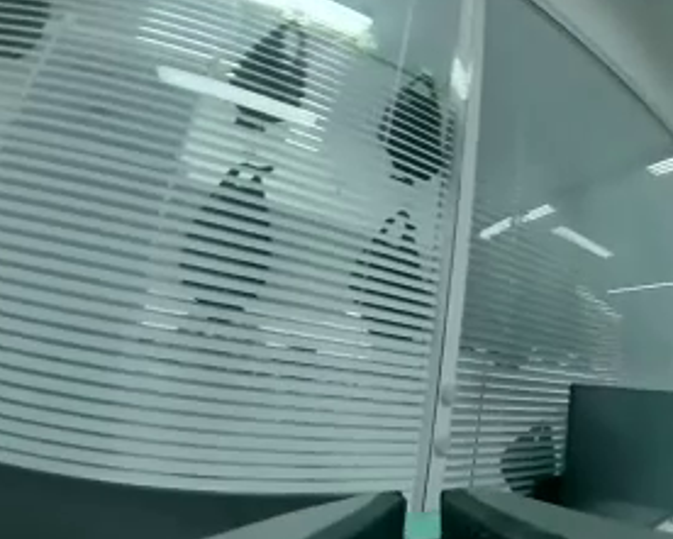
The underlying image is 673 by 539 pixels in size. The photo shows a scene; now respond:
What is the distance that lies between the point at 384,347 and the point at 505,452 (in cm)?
36.0

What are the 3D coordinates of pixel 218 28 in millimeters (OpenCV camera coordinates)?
(-230, -444, 636)

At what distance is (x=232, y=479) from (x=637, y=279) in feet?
3.968

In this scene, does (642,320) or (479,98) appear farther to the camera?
(642,320)

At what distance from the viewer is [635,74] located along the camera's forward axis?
3.678 feet

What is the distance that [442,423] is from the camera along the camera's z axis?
0.579 meters

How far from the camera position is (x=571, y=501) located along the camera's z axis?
1.556 feet

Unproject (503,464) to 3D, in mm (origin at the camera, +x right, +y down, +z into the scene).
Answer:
(336, 405, 640)

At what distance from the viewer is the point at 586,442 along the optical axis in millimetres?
512

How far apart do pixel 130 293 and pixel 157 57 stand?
1.319 feet

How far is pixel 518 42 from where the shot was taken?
89.4cm

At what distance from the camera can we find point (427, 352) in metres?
0.644

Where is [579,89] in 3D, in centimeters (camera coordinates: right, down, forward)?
(73.8, -60.6, 96.8)

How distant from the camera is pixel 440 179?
0.727 meters

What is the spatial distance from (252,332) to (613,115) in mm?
1335

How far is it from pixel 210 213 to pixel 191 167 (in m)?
0.082

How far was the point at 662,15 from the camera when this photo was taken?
1.231 metres

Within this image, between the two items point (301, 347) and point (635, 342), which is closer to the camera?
point (301, 347)

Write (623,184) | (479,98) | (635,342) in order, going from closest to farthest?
(479,98), (635,342), (623,184)

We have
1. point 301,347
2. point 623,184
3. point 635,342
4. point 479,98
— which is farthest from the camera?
point 623,184

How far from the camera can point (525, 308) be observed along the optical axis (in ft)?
2.385

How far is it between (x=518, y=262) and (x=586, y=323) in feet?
0.942

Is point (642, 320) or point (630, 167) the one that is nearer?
point (642, 320)
